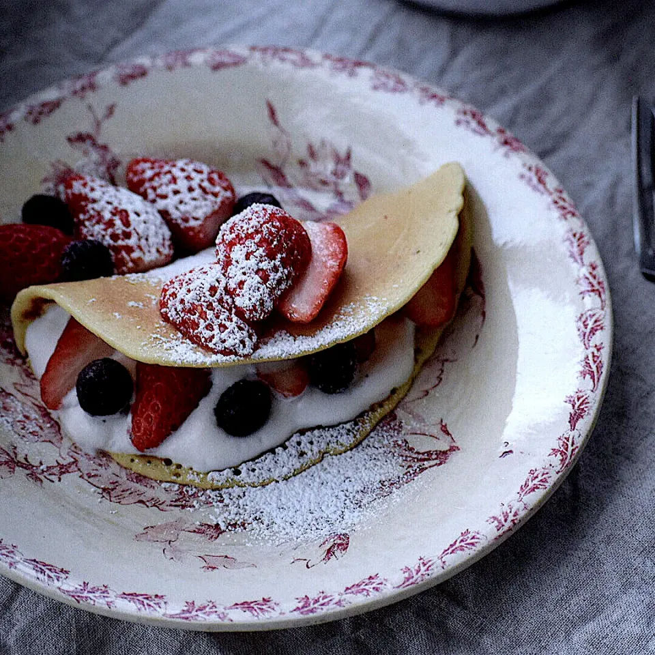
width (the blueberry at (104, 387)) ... 18 millimeters
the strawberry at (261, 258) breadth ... 28 millimeters
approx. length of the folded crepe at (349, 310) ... 148 millimeters
